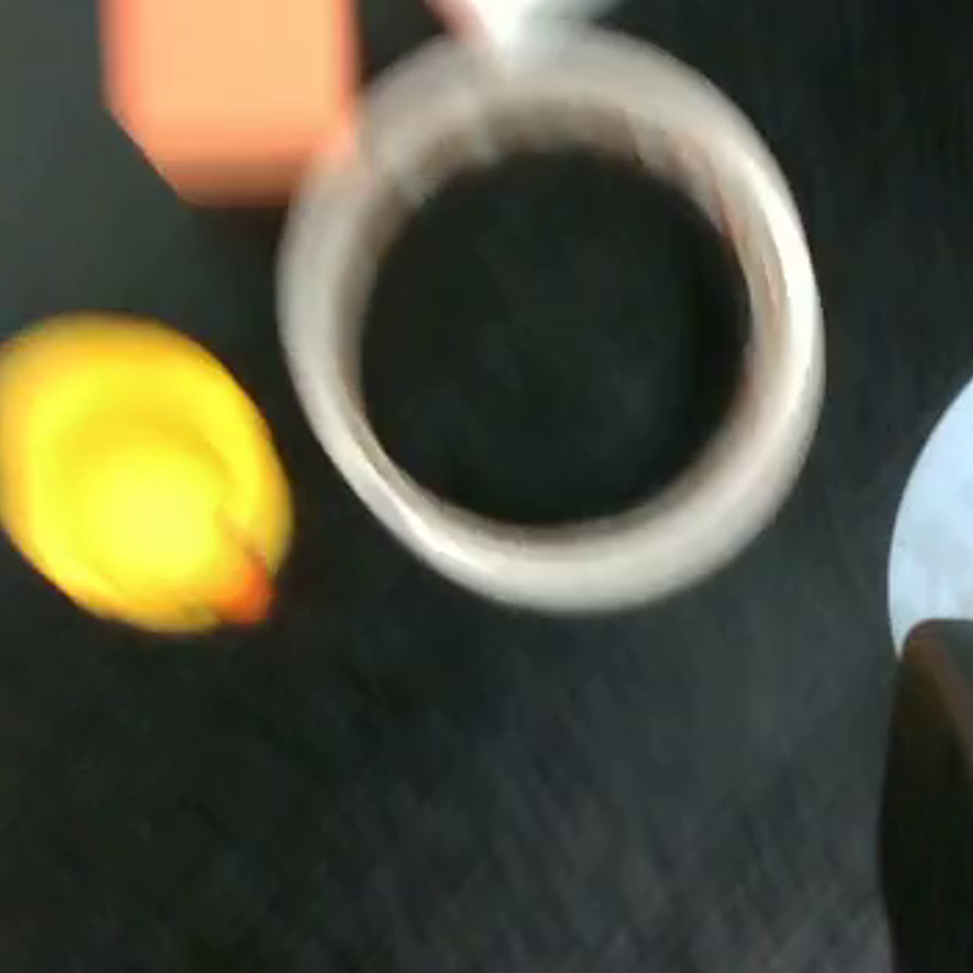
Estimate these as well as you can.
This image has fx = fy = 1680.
Operator: Imagine a barrier running down the right edge of the frame. Which would be nearer to it sideways, the orange block seen at (225,42) or the tape roll?
Robot: the tape roll
Operator: Exchanging the tape roll with the orange block seen at (225,42), does the orange block seen at (225,42) travel toward the image's right or left side?
Robot: right
Operator: Rotating the picture 90 degrees counterclockwise, which would sit farther left, the tape roll or the orange block seen at (225,42)?
Robot: the orange block
